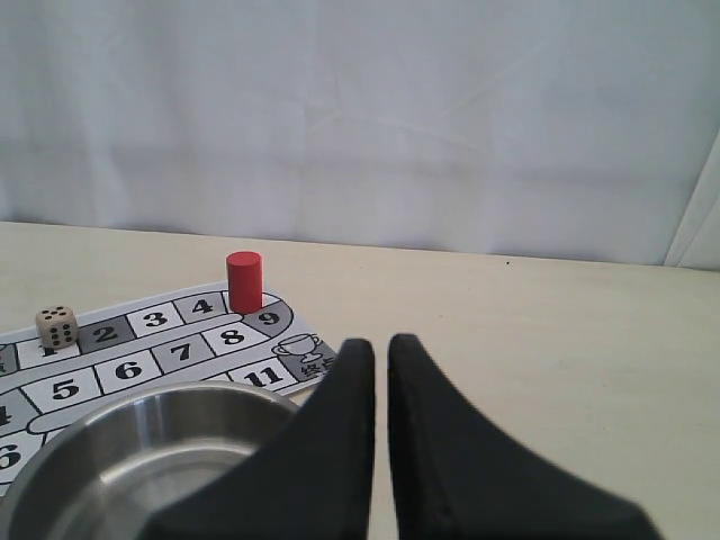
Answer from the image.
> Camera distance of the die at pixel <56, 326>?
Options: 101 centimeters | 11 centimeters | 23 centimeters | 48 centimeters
48 centimeters
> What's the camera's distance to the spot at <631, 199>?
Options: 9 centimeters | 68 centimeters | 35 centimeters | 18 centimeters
68 centimeters
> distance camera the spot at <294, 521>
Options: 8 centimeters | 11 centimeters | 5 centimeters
5 centimeters
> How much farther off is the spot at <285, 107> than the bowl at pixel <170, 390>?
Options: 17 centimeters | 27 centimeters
27 centimeters
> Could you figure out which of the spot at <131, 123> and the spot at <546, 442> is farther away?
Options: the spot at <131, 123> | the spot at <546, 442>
the spot at <131, 123>
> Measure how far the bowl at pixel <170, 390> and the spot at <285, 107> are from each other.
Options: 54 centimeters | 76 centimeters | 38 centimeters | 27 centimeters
38 centimeters
